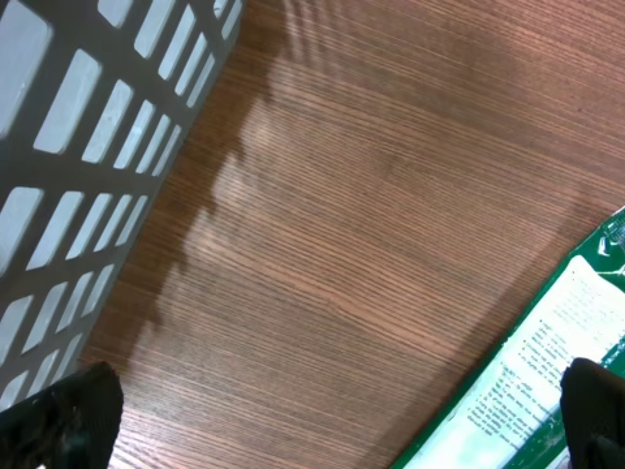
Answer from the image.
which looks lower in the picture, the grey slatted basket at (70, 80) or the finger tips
the finger tips
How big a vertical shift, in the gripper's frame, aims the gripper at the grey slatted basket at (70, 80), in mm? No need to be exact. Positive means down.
-61
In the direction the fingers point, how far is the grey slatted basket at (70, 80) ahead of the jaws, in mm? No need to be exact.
37
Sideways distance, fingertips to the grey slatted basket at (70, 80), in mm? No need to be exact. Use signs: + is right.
-65
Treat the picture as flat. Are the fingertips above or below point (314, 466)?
above
